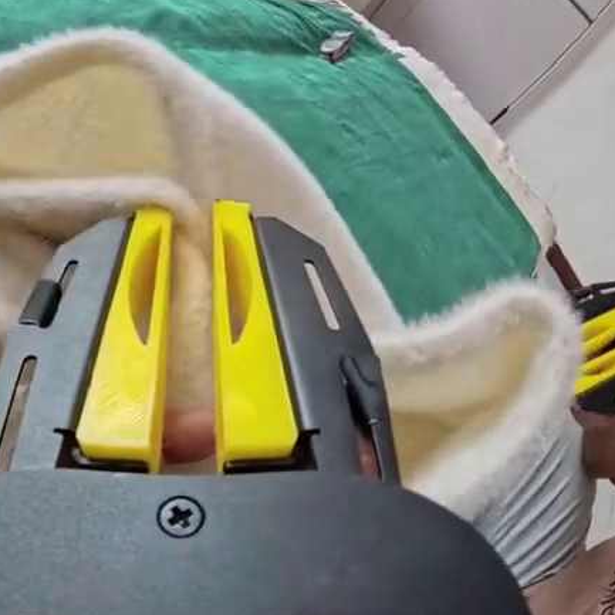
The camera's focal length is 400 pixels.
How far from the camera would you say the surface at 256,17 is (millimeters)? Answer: Roughly 537 millimeters.
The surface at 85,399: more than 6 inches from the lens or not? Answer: no
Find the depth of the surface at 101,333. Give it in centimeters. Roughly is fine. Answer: It's 8 centimeters away.
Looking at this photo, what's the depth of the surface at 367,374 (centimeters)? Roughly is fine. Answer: Looks like 9 centimeters.
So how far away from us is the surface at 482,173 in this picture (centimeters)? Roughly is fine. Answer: Estimated at 85 centimeters.
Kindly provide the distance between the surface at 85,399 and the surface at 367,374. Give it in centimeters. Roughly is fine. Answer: About 6 centimeters, straight-line.
